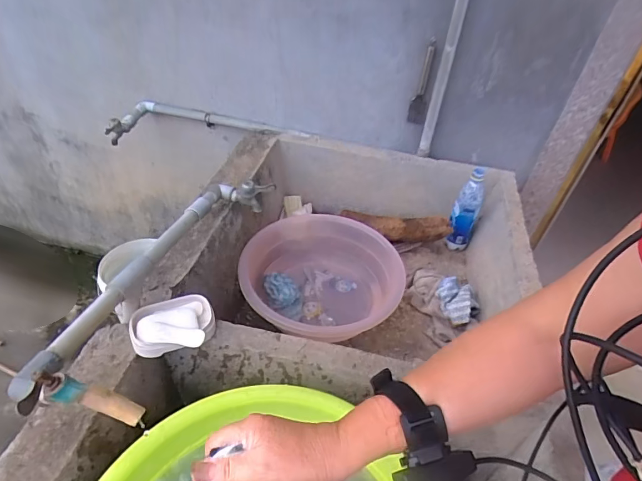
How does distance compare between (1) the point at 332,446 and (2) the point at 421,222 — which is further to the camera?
(2) the point at 421,222

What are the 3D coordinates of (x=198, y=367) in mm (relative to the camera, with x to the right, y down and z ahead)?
(-209, 218, 696)

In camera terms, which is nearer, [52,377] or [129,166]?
[52,377]

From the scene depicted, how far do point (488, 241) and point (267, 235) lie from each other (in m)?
0.582

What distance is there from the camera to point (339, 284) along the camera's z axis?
107.1 cm

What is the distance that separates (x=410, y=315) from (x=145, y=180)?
1.365m

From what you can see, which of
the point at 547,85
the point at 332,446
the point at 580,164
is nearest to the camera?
the point at 332,446

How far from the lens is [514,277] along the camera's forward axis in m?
0.848

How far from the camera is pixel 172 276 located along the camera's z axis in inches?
30.12

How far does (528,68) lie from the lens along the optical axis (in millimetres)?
1081

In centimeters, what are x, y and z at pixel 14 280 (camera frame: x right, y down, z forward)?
(-165.5, 21.4, 219.4)

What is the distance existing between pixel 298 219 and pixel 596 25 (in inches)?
33.85

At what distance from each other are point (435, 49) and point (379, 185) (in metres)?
0.425

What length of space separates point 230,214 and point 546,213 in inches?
41.06

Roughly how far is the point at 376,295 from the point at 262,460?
0.768 meters

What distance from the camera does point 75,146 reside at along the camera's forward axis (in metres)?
1.832

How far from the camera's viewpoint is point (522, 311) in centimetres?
37.5

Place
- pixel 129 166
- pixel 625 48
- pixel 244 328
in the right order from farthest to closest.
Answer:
pixel 129 166 → pixel 625 48 → pixel 244 328

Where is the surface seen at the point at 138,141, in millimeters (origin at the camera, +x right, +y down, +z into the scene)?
(-734, -401, 1633)

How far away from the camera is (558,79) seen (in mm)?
1074

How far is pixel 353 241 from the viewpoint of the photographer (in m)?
1.185

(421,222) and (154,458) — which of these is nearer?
(154,458)

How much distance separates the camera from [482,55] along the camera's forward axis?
1077 mm
